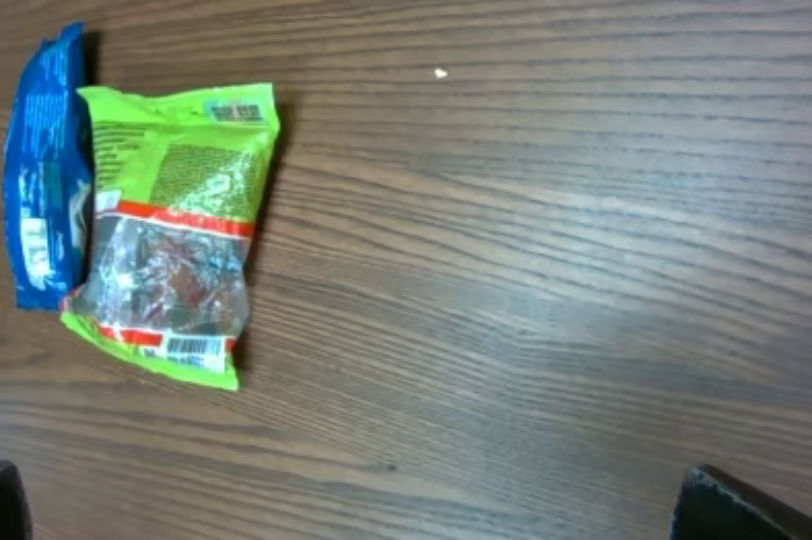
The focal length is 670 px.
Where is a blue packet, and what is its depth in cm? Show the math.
Location: (48, 143)
Edges: (47, 40), (47, 308)
Span in pixels = 308 − 40 = 268 px
Actual span ≈ 17.8 cm
Distance = focal length × actual span ÷ span in pixels = 670 × 17.8 ÷ 268 = 44.5 cm
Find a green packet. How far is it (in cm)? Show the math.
Location: (184, 145)
Edges: (159, 371), (179, 94)
Span in pixels = √((179 − 159)² + (371 − 94)²) = 278 px
Actual span ≈ 16.8 cm
Distance = focal length × actual span ÷ span in pixels = 670 × 16.8 ÷ 278 = 40.5 cm
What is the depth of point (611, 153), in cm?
32.8
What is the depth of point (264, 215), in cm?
40.5
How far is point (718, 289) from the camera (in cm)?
30.7
